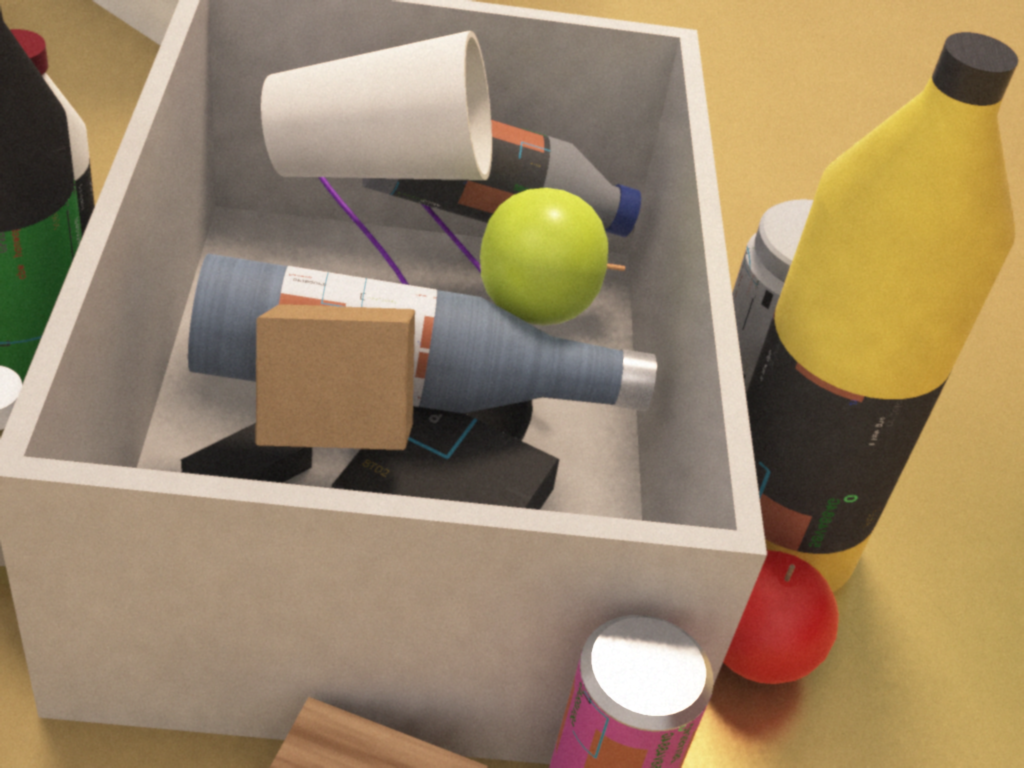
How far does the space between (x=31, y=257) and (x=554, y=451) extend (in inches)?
11.98

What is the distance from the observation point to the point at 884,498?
2.284 ft

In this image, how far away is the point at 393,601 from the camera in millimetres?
562

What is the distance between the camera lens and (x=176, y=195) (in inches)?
30.27

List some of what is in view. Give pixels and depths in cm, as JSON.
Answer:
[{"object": "bottle", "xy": [880, 307], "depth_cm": 59.5}, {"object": "cup", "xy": [384, 114], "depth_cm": 69.8}]

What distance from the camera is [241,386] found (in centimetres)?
79.4

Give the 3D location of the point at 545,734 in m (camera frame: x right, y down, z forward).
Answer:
(0.015, 0.162, 0.630)

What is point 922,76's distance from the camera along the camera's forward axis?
45.50 inches

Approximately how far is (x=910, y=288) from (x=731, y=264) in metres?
0.358

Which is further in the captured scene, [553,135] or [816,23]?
[816,23]

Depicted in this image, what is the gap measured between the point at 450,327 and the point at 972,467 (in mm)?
356

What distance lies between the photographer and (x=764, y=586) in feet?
2.179

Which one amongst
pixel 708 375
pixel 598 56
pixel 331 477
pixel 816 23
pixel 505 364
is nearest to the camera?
pixel 708 375

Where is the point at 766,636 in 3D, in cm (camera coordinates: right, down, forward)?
(12.2, 12.1, 65.7)

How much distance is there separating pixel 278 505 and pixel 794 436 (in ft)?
0.877

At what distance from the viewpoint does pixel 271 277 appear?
2.188 feet

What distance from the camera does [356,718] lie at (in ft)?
1.985

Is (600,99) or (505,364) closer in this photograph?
(505,364)
